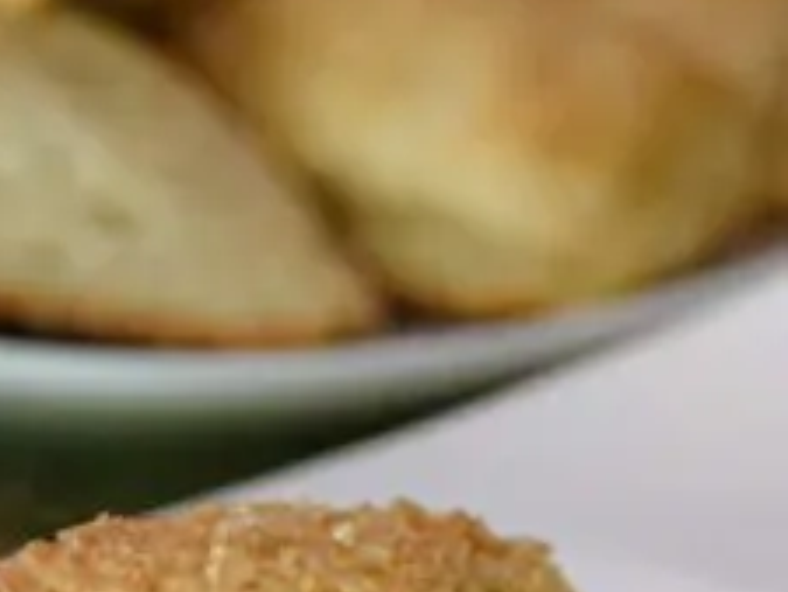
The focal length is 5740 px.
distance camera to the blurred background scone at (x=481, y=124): 0.77 meters
